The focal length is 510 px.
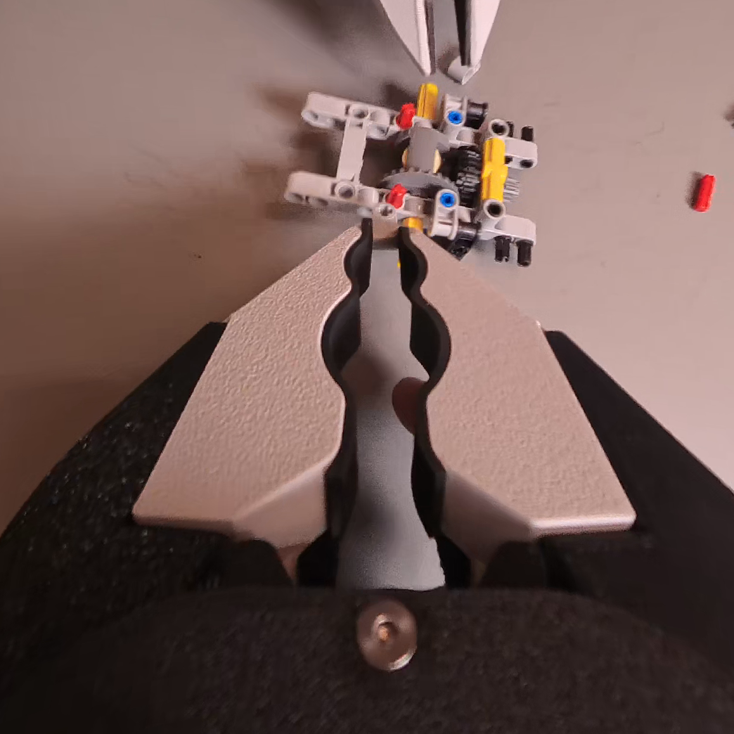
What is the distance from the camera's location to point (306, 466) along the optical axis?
0.241 ft

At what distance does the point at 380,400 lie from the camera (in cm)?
17.0

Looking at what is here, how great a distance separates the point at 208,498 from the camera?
0.232 feet

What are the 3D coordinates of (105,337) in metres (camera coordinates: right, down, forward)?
(-0.087, -0.012, 0.176)

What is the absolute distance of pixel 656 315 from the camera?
0.566ft

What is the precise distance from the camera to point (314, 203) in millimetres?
163

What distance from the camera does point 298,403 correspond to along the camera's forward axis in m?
0.08

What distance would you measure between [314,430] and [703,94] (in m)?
0.22

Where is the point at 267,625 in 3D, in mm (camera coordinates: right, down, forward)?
(-9, 24, 56)

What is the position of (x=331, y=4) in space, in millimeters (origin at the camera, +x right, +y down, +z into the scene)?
(-16, -161, 201)

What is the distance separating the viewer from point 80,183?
18.7 centimetres

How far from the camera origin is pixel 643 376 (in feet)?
0.56

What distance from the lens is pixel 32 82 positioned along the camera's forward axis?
197 mm
